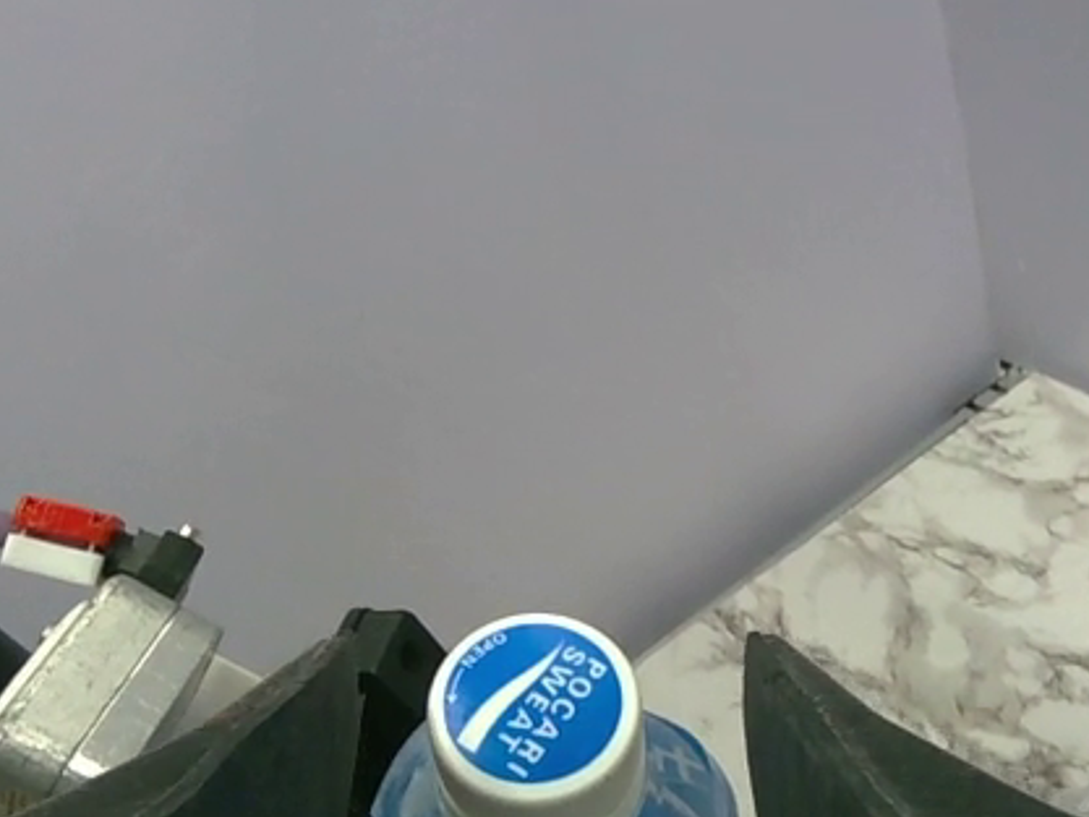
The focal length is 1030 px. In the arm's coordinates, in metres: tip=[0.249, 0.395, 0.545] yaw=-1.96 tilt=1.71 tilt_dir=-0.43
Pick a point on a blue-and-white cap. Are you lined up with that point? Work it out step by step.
Blue-and-white cap: at (536, 716)
Going straight down, the gripper lands at: (547, 660)
Error right in the picture ≈ -0.001 m
Error up in the picture ≈ -0.010 m
Picture right, in the arm's axes = (cos(yaw), sin(yaw)) = (cos(-1.96), sin(-1.96)) = (-0.379, -0.925)
Picture up, in the arm's axes = (-sin(yaw), cos(yaw)) = (0.925, -0.379)
Move = error right × picture right + error up × picture up = -0.001 × (-0.379, -0.925) + (-0.010) × (0.925, -0.379) = (-0.009, 0.005) m
Target = tip + move = (0.249, 0.395) + (-0.009, 0.005) = (0.240, 0.400) m
Length of the move = √((-0.009)² + 0.005²) = 0.010 m
Lined up (within 0.02 m)? 0.010 < 0.02, so yes
